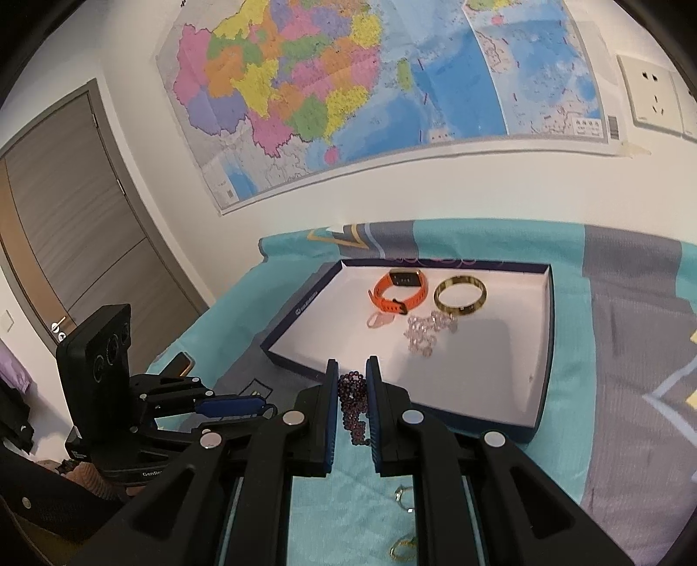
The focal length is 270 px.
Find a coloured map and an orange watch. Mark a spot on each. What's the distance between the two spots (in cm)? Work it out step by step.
Coloured map: at (282, 93), depth ≈ 34.8 cm
Orange watch: at (397, 277), depth ≈ 33.9 cm
Offset in the image plane ≈ 37.6 cm
Depth offset = 34.8 - 33.9 = 0.9 cm
Distance = √(offset in the image plane² + depth offset²) = √(37.6² + 0.9²) = 37.6 cm
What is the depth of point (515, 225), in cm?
29.3
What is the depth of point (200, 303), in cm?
139.4
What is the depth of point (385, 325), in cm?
30.1
